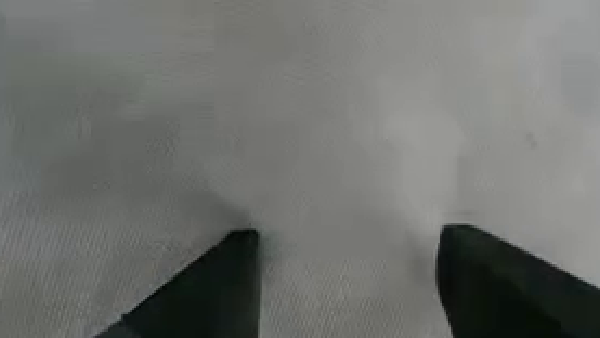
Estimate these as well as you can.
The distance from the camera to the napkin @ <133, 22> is 9.5 cm.
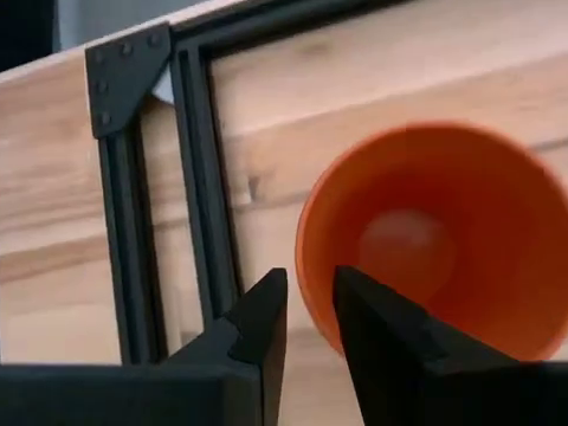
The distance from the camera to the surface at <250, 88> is 24.2 cm.
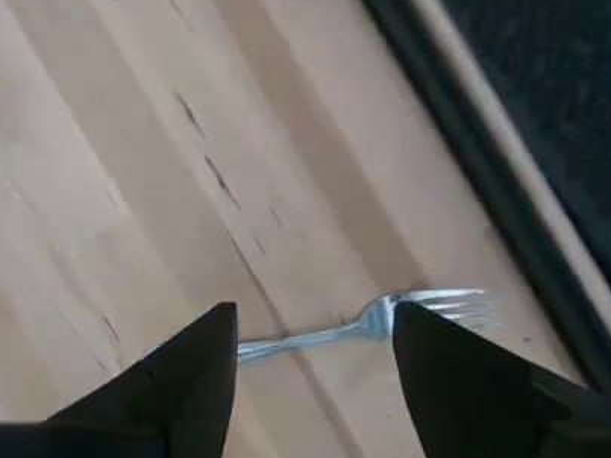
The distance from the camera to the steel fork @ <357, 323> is 29.5 cm.
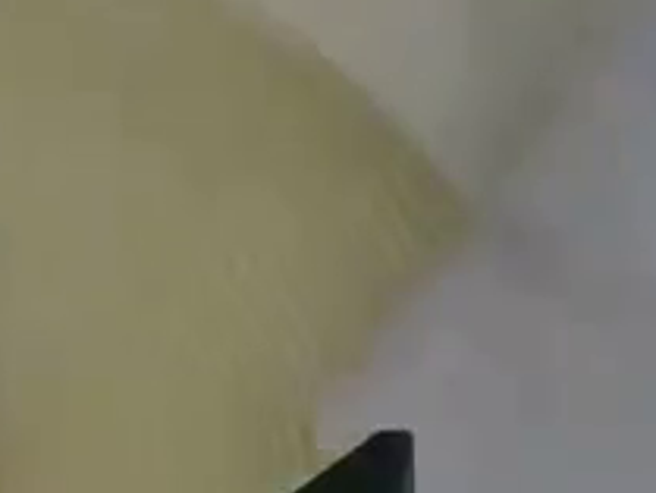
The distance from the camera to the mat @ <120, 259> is 25.4 cm.
